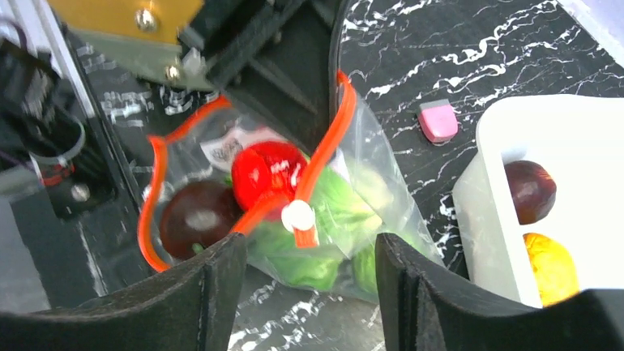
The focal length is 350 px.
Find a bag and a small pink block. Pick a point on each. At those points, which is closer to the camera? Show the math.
Bag: pixel (237, 182), depth ≈ 25.5 cm
Small pink block: pixel (437, 119), depth ≈ 45.8 cm
Comparison: 25.5 < 45.8
Closer: bag
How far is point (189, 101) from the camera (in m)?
0.47
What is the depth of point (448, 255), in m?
0.42
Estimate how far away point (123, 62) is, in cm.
42.0
